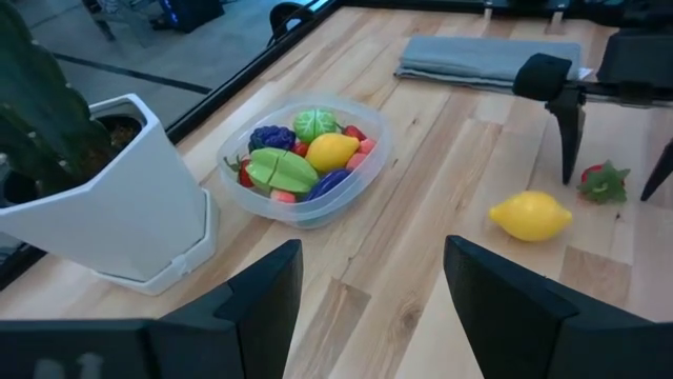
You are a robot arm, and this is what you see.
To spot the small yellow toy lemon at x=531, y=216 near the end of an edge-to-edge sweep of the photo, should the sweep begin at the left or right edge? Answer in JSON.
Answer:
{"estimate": "left"}
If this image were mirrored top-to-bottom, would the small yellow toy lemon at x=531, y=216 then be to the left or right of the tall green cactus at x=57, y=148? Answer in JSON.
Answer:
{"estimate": "right"}
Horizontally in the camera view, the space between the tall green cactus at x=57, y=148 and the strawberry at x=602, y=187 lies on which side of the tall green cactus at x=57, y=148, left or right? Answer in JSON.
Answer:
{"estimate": "right"}
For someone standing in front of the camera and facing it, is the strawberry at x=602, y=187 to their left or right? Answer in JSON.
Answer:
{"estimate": "left"}
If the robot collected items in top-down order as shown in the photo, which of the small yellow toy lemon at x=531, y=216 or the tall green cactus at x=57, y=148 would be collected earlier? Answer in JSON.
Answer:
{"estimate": "the tall green cactus"}
